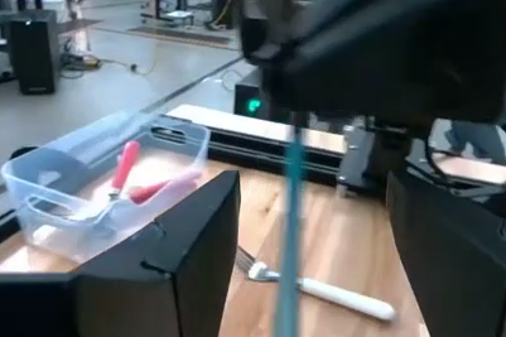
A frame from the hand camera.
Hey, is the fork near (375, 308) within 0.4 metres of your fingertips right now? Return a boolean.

true

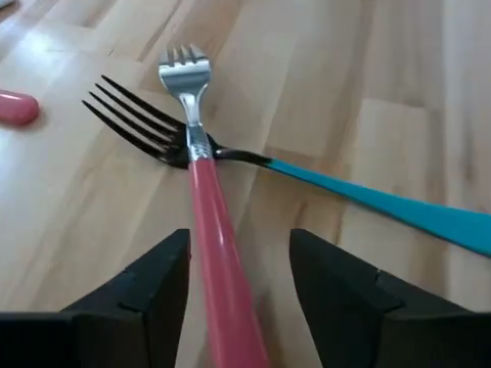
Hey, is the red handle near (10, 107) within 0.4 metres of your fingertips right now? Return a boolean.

true

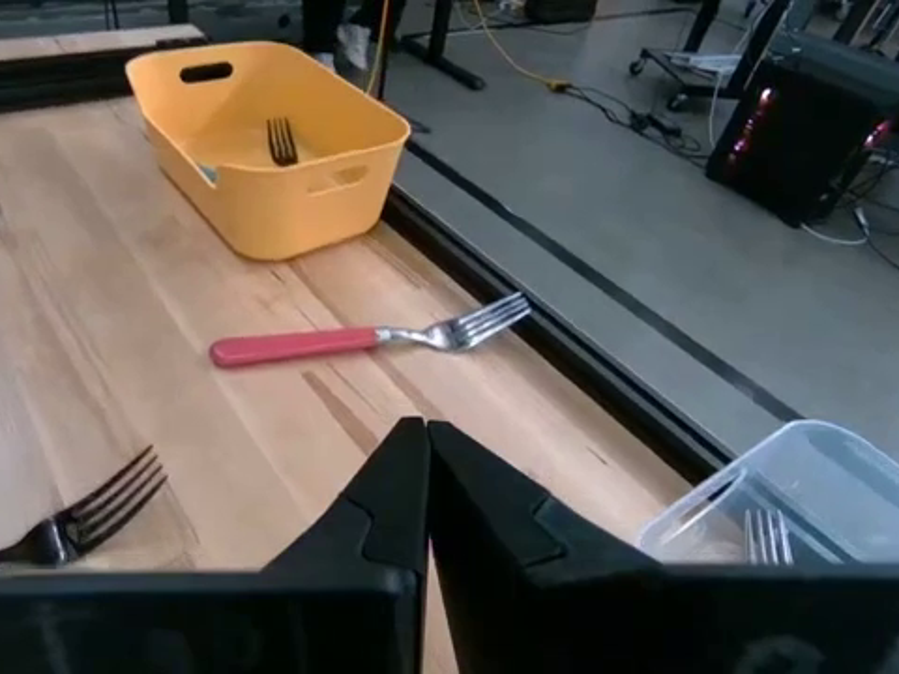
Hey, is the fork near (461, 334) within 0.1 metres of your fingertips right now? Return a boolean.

false

